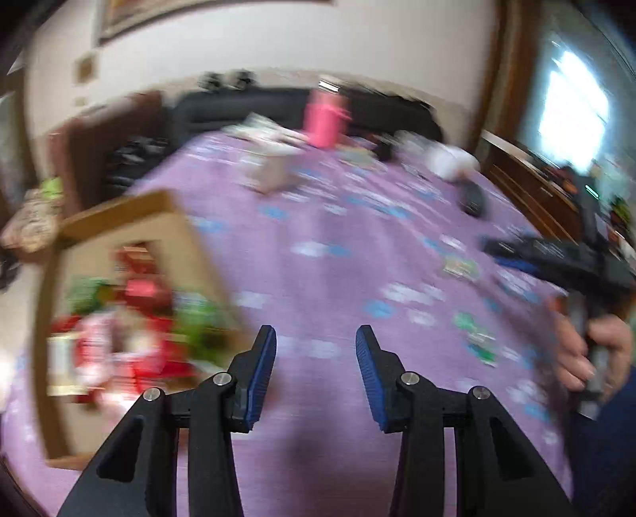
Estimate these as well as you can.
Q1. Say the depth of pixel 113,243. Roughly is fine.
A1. 240 mm

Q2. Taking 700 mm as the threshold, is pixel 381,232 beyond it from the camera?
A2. no

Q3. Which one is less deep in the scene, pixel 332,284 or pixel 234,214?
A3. pixel 332,284

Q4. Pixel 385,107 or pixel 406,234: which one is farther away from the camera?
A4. pixel 385,107

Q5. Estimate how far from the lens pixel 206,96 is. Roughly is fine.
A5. 1153 mm

